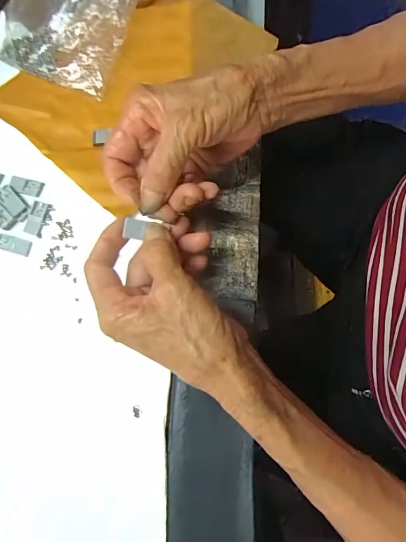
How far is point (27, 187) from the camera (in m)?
0.315
